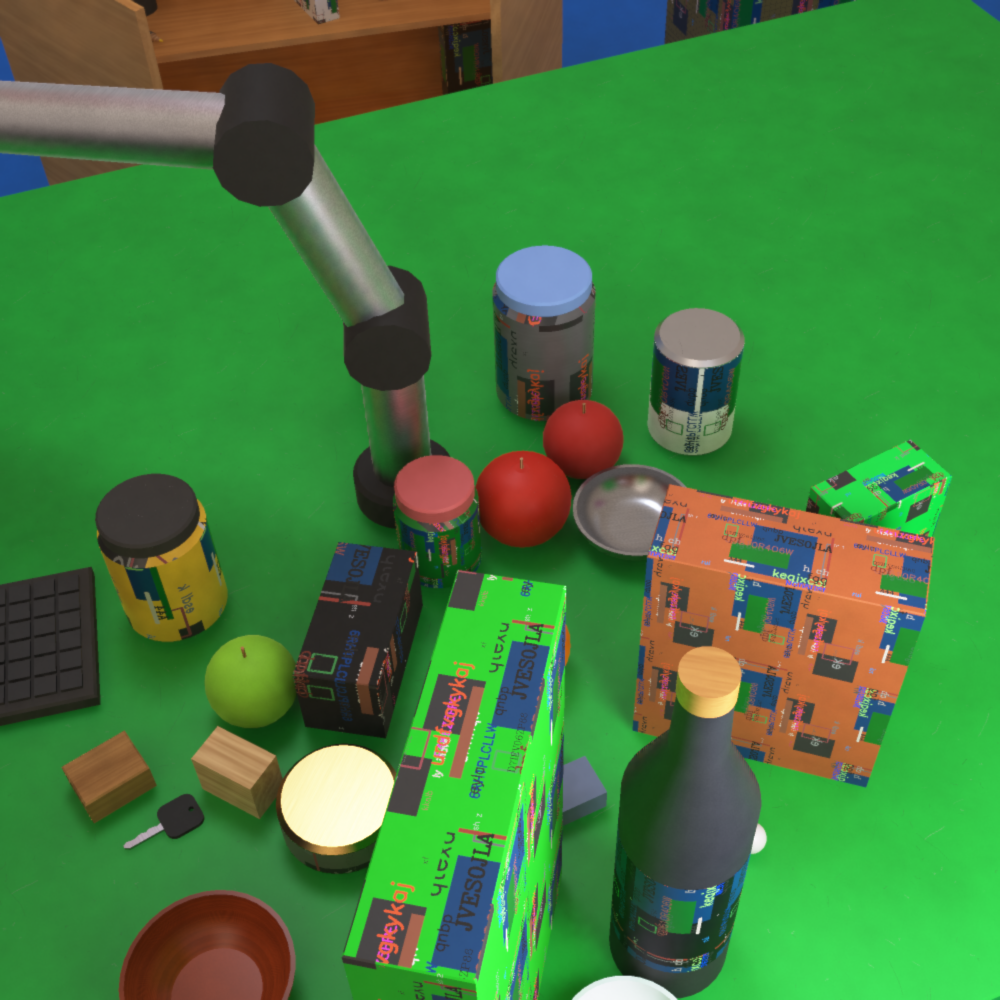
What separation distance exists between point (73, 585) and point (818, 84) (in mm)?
1035

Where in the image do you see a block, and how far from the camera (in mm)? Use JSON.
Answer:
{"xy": [109, 776], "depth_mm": 916}

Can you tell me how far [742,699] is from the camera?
2.922 ft

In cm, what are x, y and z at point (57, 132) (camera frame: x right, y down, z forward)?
(-29.8, -24.7, 88.7)

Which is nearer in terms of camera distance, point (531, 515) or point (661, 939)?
point (661, 939)

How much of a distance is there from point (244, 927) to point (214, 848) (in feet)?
0.235

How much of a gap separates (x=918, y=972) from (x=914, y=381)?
0.560 meters

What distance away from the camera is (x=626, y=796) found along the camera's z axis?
2.325 ft

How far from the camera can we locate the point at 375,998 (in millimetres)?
555

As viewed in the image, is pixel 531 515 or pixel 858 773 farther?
pixel 531 515

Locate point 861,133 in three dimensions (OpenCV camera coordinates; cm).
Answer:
(40.5, -41.1, 147.6)

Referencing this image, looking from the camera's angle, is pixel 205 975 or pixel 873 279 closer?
pixel 205 975

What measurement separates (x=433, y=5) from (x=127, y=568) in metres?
1.556

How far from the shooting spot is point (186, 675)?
1004 mm

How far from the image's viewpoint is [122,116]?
0.866 meters

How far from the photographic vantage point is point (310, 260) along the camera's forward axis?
0.911m

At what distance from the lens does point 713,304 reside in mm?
1283

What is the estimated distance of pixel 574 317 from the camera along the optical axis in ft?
3.592
